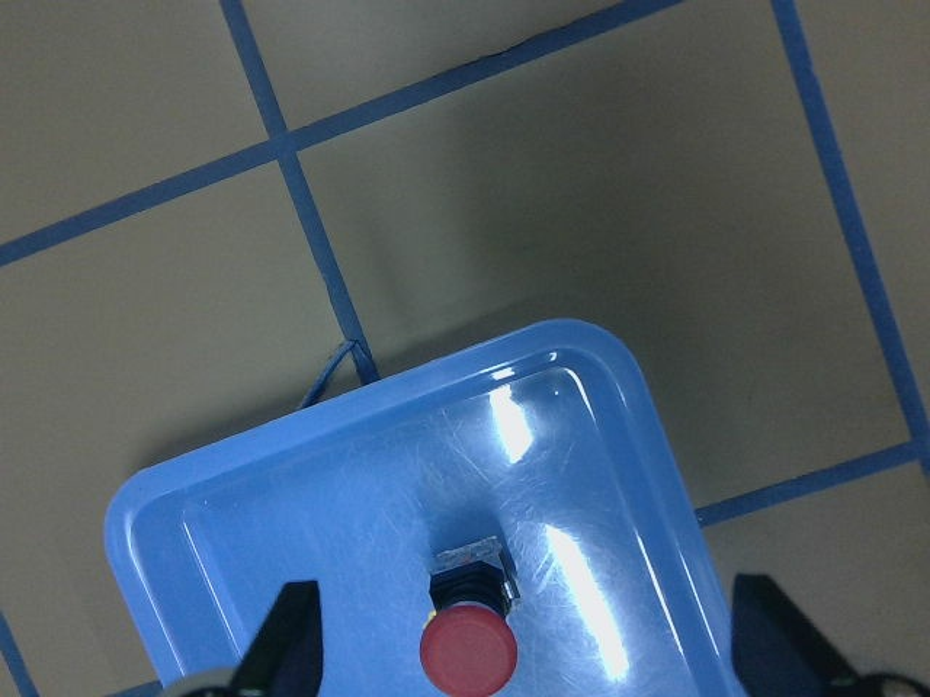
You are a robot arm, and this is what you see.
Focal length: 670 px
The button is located 113 mm from the end effector's fingertips.
